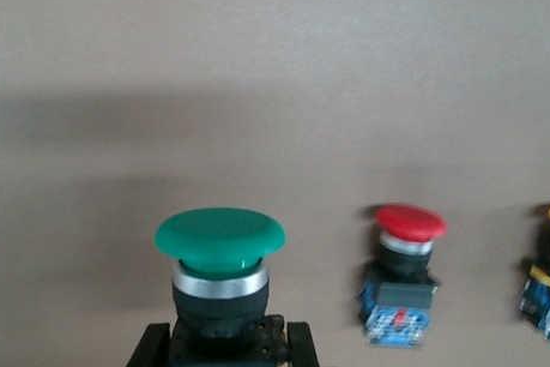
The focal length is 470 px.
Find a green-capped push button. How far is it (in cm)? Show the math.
Pixel: (219, 242)
Endpoints: (156, 244), (283, 244)
Size in pixels = 283 − 156 = 127 px
Real size ≈ 3.7 cm
Distance = focal length × real size ÷ size in pixels = 470 × 3.7 ÷ 127 = 13.7 cm
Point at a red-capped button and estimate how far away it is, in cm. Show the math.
Pixel: (408, 223)
Endpoints: (376, 215), (445, 232)
Size in pixels = √((445 − 376)² + (232 − 215)²) = 71 px
Real size ≈ 3.7 cm
Distance = focal length × real size ÷ size in pixels = 470 × 3.7 ÷ 71 = 24.5 cm
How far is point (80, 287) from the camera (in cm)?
27.6
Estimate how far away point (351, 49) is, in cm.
25.3
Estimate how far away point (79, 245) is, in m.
0.271
